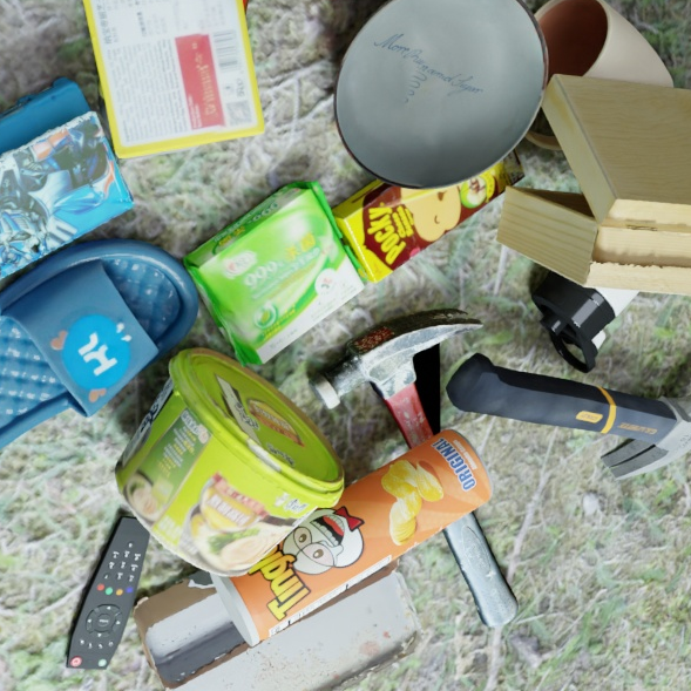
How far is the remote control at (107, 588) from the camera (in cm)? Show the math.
Opposite edges: (133, 516), (75, 668)
True size across the view ≈ 12.0 cm
Size in pixels = √((133 - 75)² + (668 - 516)²) = 163 px
Focal length ≈ 1080 px
Depth = focal length × true size / size in pixels = 1080 × 12.0 / 163 = 79.5 cm
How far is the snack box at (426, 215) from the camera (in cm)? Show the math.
Opposite edges: (353, 259), (515, 151)
True size across the view ≈ 14.5 cm
Size in pixels = √((515 - 353)² + (259 - 151)²) = 195 px
Depth = focal length × true size / size in pixels = 1080 × 14.5 / 195 = 80.3 cm
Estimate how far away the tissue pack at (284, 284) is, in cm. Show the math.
Opposite edges: (213, 317), (338, 229)
True size across the view ≈ 10.9 cm
Size in pixels = √((338 - 213)² + (317 - 229)²) = 153 px
Depth = focal length × true size / size in pixels = 1080 × 10.9 / 153 = 76.9 cm
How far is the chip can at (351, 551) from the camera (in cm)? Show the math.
Opposite edges: (229, 611), (478, 454)
True size across the view ≈ 21.7 cm
Size in pixels = √((478 - 229)² + (611 - 454)²) = 294 px
Depth = focal length × true size / size in pixels = 1080 × 21.7 / 294 = 79.7 cm
